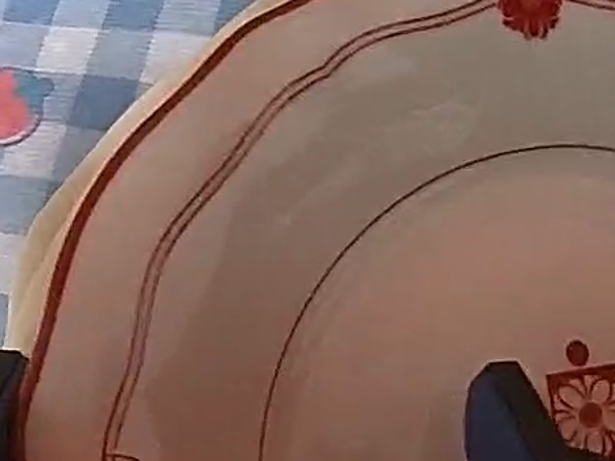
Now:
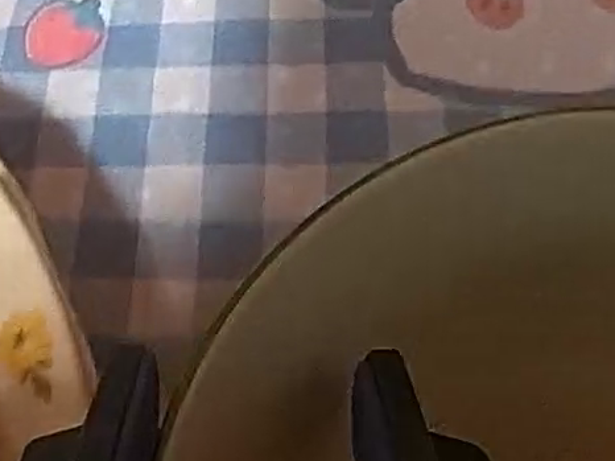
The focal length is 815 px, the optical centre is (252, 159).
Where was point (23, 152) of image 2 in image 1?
out of view
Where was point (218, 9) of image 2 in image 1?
out of view
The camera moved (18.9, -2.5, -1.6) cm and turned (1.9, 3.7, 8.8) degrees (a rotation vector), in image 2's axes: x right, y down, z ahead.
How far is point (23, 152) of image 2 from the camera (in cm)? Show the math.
In image 1: out of view, so can't triangulate
Estimated depth ≈ 20.4 cm
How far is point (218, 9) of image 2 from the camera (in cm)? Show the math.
In image 1: out of view, so can't triangulate
Estimated depth ≈ 21.8 cm
